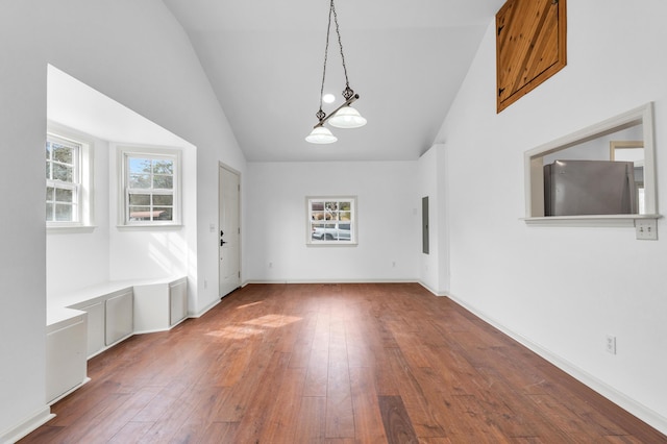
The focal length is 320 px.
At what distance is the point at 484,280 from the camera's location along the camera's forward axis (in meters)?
4.08

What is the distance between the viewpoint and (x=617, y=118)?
2139mm

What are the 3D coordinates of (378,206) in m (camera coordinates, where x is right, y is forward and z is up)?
(0.96, 6.70, 0.32)

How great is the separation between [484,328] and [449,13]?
3.78 meters

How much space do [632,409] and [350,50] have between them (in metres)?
4.53

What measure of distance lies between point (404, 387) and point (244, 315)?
2.65m

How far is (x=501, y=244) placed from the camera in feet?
11.9

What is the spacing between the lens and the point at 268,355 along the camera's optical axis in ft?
9.91

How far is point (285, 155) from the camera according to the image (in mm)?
6492

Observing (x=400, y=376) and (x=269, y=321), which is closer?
(x=400, y=376)

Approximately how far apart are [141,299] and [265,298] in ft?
6.63

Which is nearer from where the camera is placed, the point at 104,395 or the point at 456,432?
the point at 456,432

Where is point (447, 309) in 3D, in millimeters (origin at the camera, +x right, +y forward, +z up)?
(1660, 4621, -1266)

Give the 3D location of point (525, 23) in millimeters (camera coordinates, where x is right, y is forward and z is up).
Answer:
(1925, 3180, 1987)

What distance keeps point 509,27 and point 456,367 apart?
3594 millimetres

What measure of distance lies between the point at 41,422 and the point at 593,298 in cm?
388

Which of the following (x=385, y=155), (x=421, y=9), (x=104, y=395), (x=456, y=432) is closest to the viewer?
(x=456, y=432)

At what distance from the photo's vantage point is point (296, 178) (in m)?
6.75

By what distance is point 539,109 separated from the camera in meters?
2.99

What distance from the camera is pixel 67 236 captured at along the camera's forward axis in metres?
3.44

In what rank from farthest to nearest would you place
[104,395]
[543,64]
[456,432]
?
[543,64], [104,395], [456,432]

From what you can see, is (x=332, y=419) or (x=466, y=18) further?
(x=466, y=18)

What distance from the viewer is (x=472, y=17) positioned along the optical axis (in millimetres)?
3871
